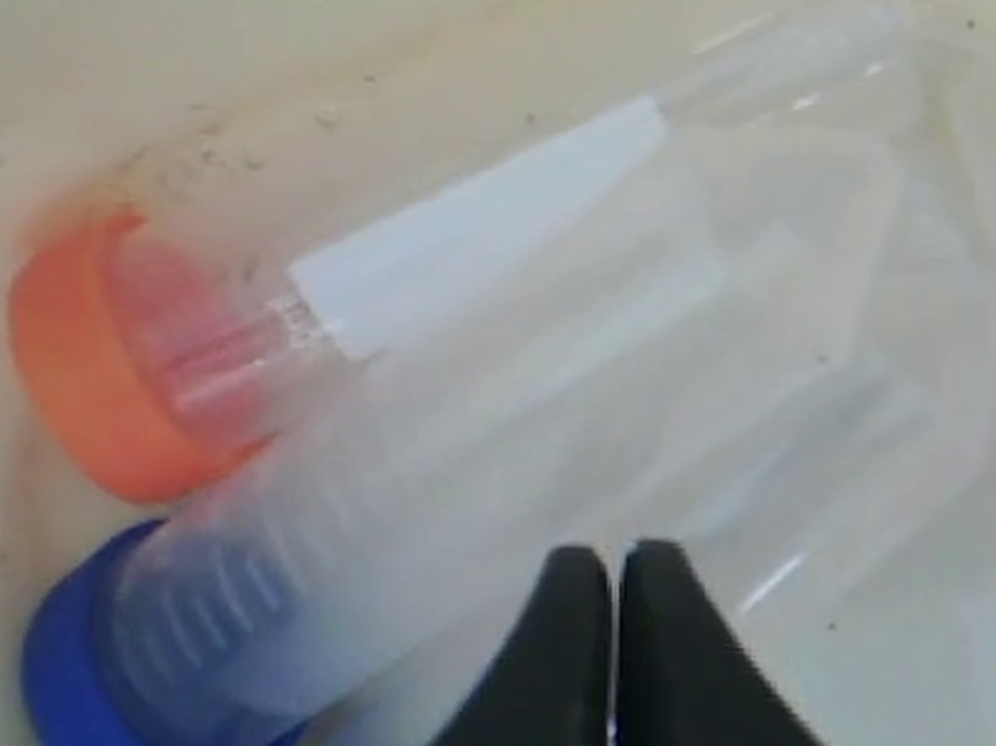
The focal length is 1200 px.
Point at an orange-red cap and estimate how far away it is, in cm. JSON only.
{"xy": [106, 414], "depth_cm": 13.6}
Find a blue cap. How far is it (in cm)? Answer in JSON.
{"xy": [74, 715], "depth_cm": 13.6}
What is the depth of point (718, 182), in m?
0.138
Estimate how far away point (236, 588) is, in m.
0.142
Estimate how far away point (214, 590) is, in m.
0.142
